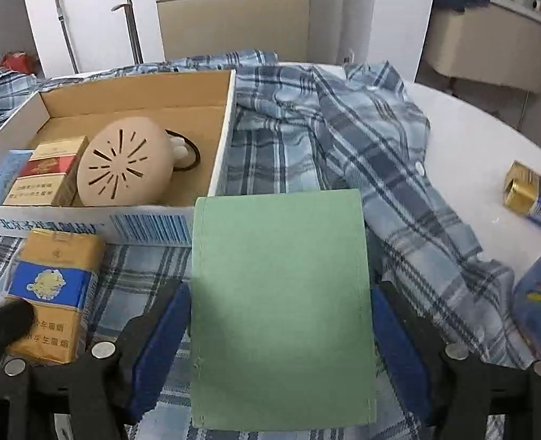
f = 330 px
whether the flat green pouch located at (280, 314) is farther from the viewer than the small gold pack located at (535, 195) no
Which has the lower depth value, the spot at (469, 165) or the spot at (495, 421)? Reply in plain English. In the depth comparison of the spot at (469, 165) and the spot at (495, 421), the closer one is the spot at (495, 421).
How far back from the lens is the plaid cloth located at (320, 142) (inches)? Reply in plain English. The plaid cloth located at (320, 142) appears at a camera distance of 10.3 inches.
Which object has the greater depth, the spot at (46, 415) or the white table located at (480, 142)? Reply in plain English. Looking at the spot at (46, 415) and the white table located at (480, 142), the one further back is the white table located at (480, 142).
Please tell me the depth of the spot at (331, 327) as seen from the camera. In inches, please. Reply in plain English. Relative to the camera, the spot at (331, 327) sits at a depth of 4.4 inches.
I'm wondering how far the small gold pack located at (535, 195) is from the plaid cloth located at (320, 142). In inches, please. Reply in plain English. Going straight from the plaid cloth located at (320, 142) to the small gold pack located at (535, 195) covers 7.8 inches.
